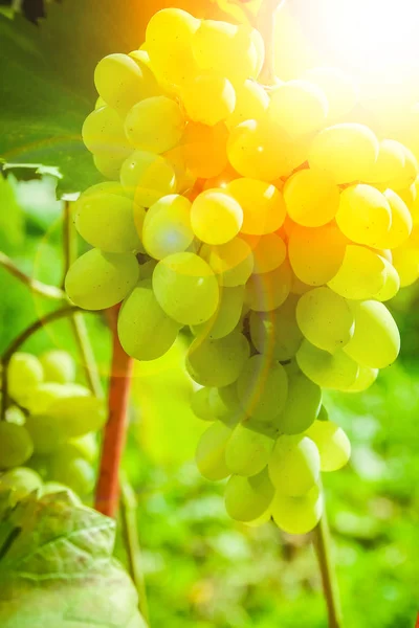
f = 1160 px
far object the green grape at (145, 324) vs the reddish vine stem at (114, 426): reddish vine stem
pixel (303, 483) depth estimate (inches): 14.5
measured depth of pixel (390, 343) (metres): 0.344
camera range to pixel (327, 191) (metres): 0.322
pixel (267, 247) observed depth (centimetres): 33.4
